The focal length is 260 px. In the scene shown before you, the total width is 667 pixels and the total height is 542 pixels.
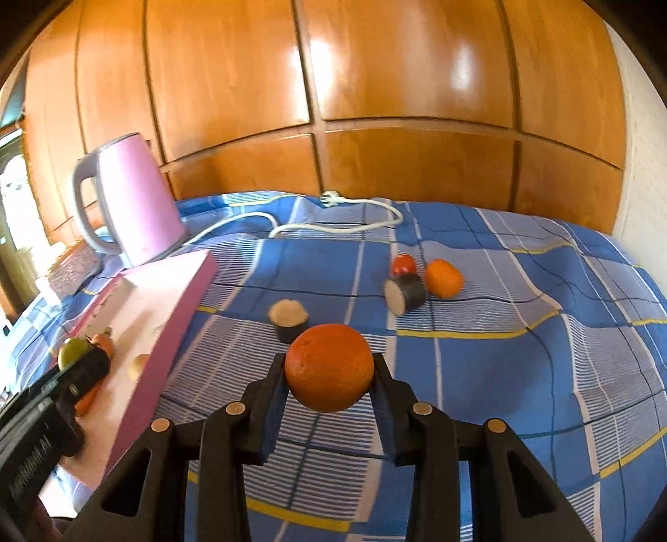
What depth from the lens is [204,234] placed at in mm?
421

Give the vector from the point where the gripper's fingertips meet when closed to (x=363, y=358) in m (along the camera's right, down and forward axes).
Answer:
(0.013, -0.009, -0.031)

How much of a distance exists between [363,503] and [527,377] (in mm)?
145

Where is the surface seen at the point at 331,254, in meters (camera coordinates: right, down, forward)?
(0.004, -0.043, 0.307)

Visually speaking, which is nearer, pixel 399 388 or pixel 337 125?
pixel 399 388

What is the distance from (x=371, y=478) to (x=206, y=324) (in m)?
0.20

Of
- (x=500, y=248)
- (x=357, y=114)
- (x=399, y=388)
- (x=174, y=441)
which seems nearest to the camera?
(x=174, y=441)

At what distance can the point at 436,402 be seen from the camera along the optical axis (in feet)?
0.49

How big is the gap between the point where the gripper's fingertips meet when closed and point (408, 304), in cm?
11.0

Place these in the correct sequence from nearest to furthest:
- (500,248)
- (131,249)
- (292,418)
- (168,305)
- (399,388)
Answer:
(399,388)
(292,418)
(168,305)
(500,248)
(131,249)

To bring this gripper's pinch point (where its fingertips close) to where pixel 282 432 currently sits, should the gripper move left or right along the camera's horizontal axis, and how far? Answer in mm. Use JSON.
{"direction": "left", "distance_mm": 31}

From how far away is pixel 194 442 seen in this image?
62 millimetres

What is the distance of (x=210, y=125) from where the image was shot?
41.4cm

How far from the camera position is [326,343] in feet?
0.33

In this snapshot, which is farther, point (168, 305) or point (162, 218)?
point (162, 218)

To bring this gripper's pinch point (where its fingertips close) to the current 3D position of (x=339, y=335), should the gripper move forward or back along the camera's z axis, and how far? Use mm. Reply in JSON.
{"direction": "back", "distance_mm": 26}

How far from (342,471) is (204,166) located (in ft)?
1.94

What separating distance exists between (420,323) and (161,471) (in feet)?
0.70

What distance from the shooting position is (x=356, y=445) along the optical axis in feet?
0.44

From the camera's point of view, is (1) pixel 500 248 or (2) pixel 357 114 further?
(2) pixel 357 114

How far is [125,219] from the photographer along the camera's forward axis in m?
0.32

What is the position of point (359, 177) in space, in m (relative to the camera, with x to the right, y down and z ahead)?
(0.059, -0.213, 0.447)

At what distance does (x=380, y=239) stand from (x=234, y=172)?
35.4 centimetres

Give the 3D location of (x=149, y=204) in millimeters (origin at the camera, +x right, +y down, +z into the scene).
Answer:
(-299, -144, 335)

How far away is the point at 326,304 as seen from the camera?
248 millimetres

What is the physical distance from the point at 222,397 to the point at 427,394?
14.8cm

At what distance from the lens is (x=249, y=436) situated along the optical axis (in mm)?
67
